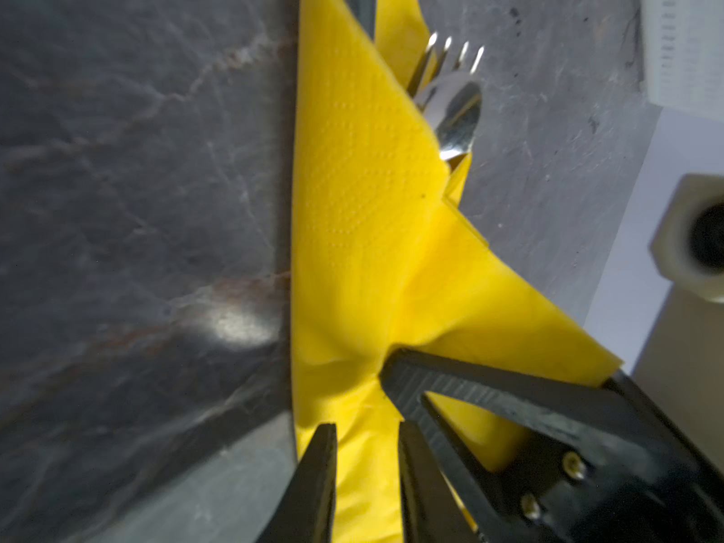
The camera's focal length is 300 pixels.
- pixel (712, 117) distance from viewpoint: 24.1 centimetres
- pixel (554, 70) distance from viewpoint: 15.4 centimetres
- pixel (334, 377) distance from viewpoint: 9.7 centimetres
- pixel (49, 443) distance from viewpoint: 6.1 centimetres
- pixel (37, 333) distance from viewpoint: 5.5 centimetres
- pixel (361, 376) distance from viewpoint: 10.0 centimetres
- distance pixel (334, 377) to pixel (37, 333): 6.9 centimetres
